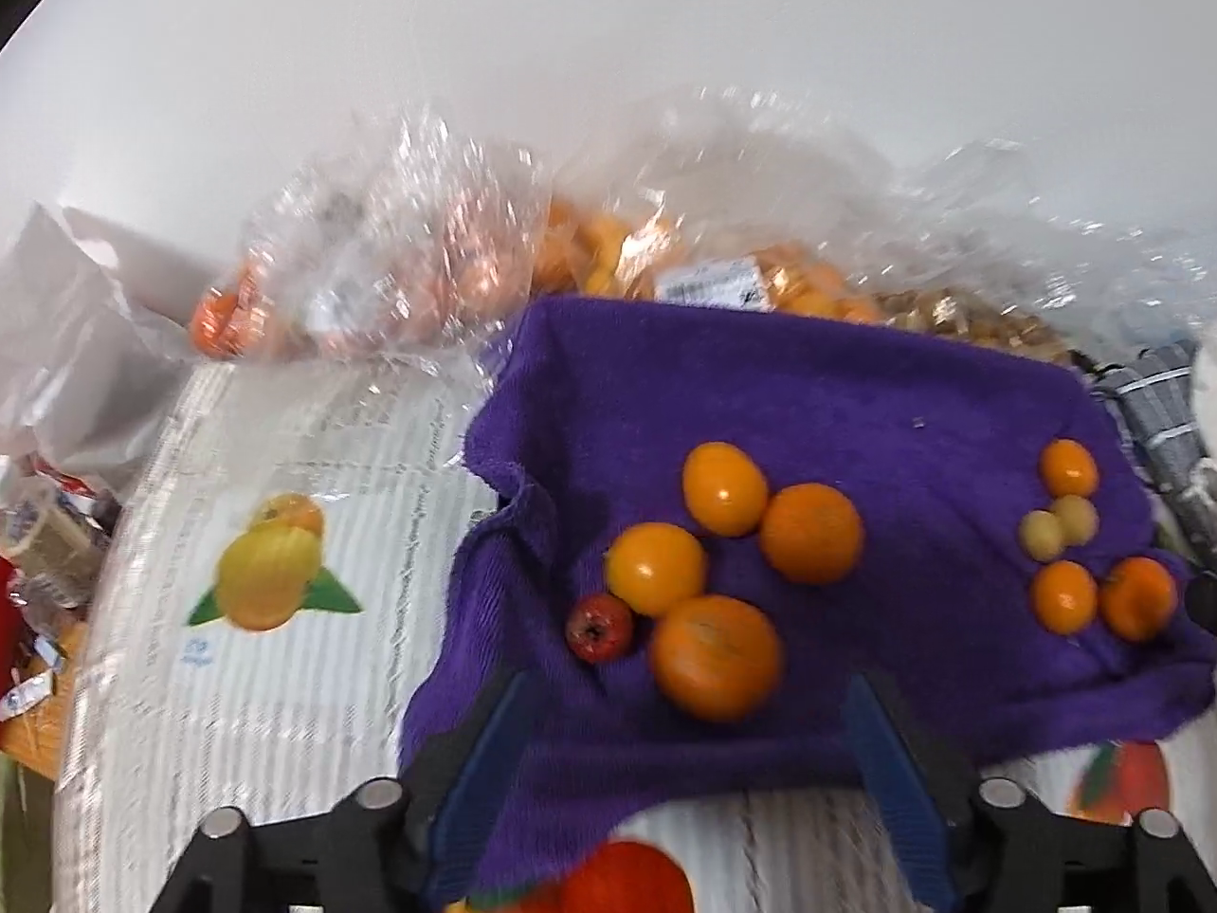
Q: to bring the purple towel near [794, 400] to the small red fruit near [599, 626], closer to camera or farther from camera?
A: Closer
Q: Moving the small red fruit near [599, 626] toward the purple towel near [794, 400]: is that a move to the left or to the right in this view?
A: Right
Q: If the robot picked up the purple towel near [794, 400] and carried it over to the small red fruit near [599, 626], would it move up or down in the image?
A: Down
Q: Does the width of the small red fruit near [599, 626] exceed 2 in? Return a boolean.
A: False
